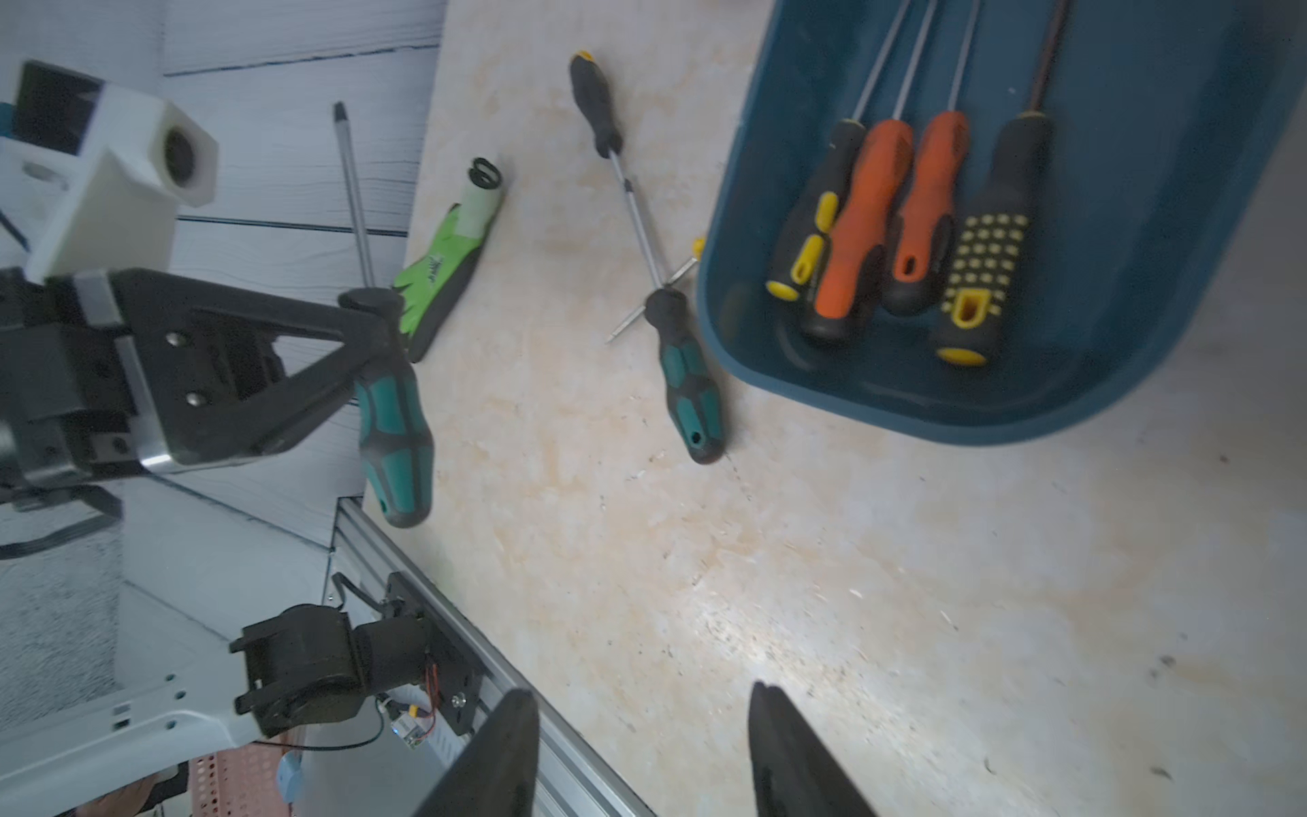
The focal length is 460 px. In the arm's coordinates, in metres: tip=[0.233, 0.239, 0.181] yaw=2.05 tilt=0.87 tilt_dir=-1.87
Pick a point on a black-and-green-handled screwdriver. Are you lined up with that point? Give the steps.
Black-and-green-handled screwdriver: at (691, 389)
Spot straight below the gripper: (871, 577)
Gap right in the image ≈ -0.082 m
Gap up in the image ≈ 0.091 m
Image right, in the arm's axes = (cos(yaw), sin(yaw)) = (cos(2.05), sin(2.05)) = (-0.461, 0.887)
Image up, in the arm's axes = (-sin(yaw), cos(yaw)) = (-0.887, -0.461)
Move = gap right * image right + gap up * image up = -0.082 * (-0.461, 0.887) + 0.091 * (-0.887, -0.461) = (-0.043, -0.115) m
New position = tip + move = (0.233, 0.239) + (-0.043, -0.115) = (0.190, 0.124) m
Distance to move = sqrt((-0.043)^2 + (-0.115)^2) = 0.123 m
Lined up (within 0.02 m)? 0.123 >= 0.02, so no
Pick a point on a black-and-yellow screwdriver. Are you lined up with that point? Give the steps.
Black-and-yellow screwdriver: at (800, 250)
Spot straight below the gripper: (871, 577)
Gap right in the image ≈ -0.018 m
Gap up in the image ≈ 0.150 m
Image right, in the arm's axes = (cos(yaw), sin(yaw)) = (cos(2.05), sin(2.05)) = (-0.461, 0.887)
Image up, in the arm's axes = (-sin(yaw), cos(yaw)) = (-0.887, -0.461)
Move = gap right * image right + gap up * image up = -0.018 * (-0.461, 0.887) + 0.150 * (-0.887, -0.461) = (-0.125, -0.085) m
New position = tip + move = (0.233, 0.239) + (-0.125, -0.085) = (0.108, 0.154) m
Distance to move = sqrt((-0.125)^2 + (-0.085)^2) = 0.151 m
Lined up (within 0.02 m)? 0.151 >= 0.02, so no
